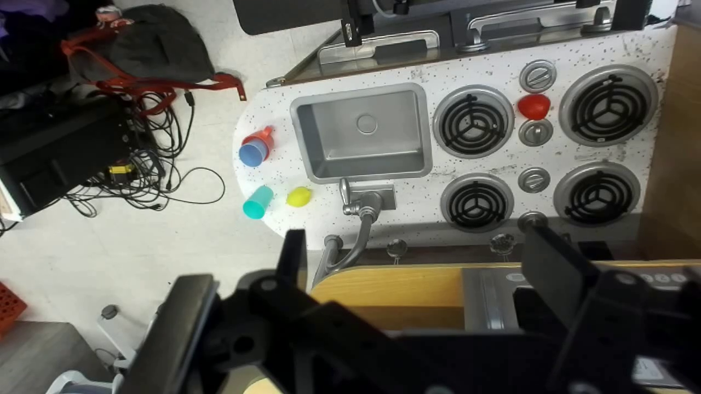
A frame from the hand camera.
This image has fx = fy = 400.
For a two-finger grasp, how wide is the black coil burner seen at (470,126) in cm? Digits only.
11.1

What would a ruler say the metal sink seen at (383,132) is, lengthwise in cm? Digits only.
24.9

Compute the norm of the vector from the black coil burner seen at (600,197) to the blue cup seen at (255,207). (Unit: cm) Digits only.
64.0

